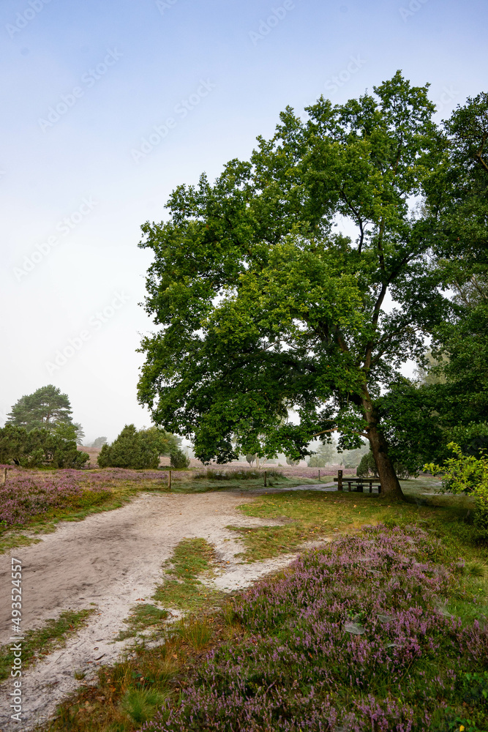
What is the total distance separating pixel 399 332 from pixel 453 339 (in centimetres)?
681

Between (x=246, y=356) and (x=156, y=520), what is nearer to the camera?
(x=156, y=520)

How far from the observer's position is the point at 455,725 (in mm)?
2703

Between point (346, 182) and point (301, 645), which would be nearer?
point (301, 645)

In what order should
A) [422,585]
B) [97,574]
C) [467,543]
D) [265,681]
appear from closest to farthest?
[265,681] → [422,585] → [97,574] → [467,543]

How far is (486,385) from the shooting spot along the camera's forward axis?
462 inches

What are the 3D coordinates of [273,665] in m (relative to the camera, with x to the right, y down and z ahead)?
(0.31, 3.11, 3.73)

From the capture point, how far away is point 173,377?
2012 centimetres

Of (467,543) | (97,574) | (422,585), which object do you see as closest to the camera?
(422,585)

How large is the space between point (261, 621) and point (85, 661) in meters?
2.20

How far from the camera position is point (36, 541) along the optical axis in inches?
360

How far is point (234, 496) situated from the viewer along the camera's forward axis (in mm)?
18125

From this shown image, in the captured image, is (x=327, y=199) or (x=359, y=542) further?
(x=327, y=199)

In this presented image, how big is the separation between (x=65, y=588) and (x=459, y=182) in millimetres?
19909

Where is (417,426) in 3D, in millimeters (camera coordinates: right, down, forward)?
(7509, 2614, 15531)

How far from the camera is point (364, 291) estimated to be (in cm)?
1906

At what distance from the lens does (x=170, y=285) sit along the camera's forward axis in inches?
712

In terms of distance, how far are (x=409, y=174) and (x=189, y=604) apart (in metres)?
19.6

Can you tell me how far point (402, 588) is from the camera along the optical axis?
5.18 m

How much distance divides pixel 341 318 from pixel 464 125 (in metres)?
8.62

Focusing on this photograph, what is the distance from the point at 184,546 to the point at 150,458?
2561 cm

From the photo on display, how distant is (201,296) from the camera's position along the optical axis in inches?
724

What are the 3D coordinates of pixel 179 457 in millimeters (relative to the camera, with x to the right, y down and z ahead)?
(-6715, 9500, 37406)
